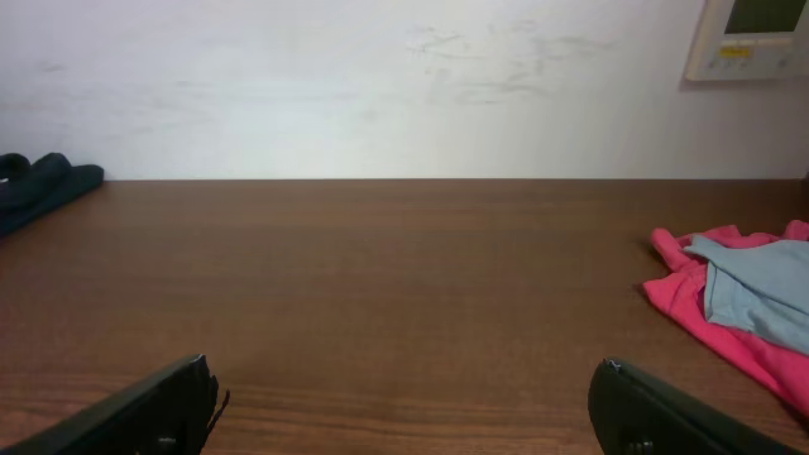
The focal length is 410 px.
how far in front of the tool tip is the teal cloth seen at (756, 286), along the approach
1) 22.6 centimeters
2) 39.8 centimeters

1

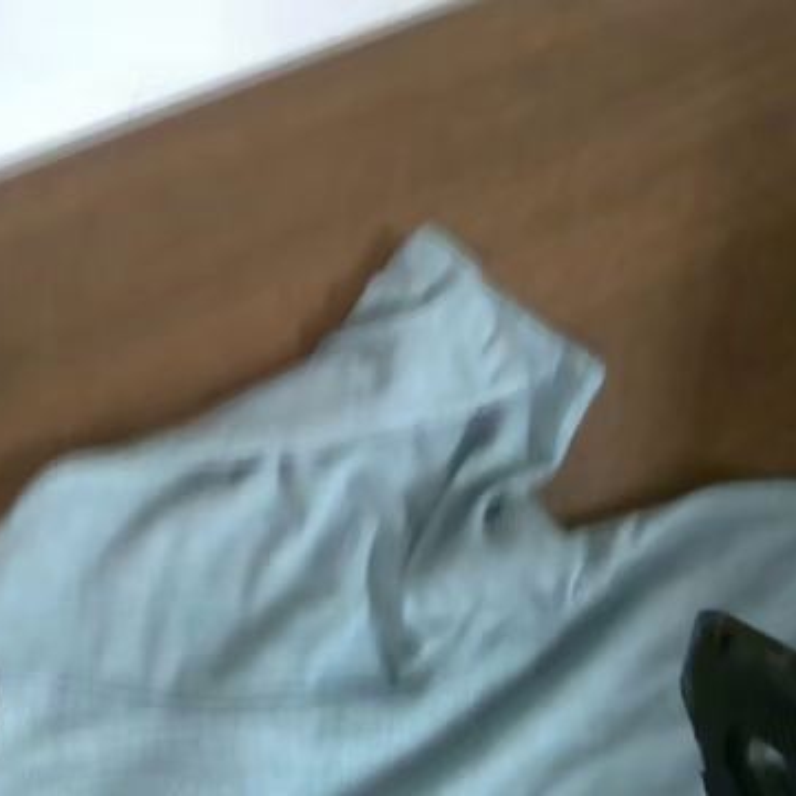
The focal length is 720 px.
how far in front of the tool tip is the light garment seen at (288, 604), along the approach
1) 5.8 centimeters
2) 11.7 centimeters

2

